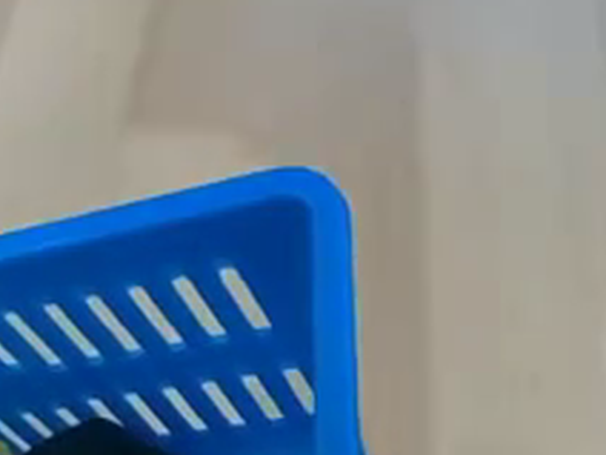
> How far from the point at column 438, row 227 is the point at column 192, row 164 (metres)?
0.078
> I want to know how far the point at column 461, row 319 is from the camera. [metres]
0.260
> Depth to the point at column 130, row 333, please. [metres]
0.145
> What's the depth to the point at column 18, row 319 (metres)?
0.144
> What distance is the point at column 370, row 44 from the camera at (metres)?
0.331
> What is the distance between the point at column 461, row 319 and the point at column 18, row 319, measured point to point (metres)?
0.146
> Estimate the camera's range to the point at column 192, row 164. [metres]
0.291
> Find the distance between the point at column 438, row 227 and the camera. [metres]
0.280
